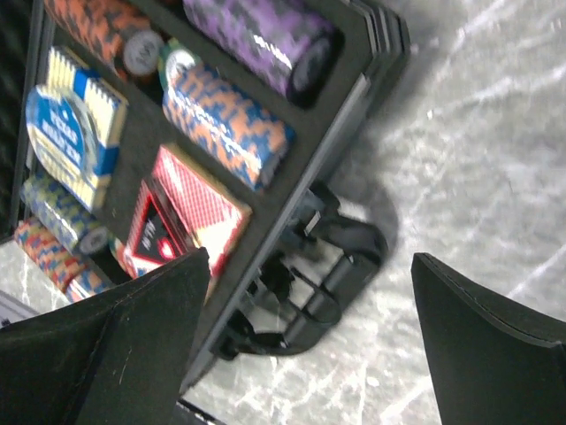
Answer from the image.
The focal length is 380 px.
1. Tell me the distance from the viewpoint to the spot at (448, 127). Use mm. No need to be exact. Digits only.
200
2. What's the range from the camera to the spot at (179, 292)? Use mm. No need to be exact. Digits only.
122
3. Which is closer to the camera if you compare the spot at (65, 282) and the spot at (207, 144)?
spot at (207, 144)
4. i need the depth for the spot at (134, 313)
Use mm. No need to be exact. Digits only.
96
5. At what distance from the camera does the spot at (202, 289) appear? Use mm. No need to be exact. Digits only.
146
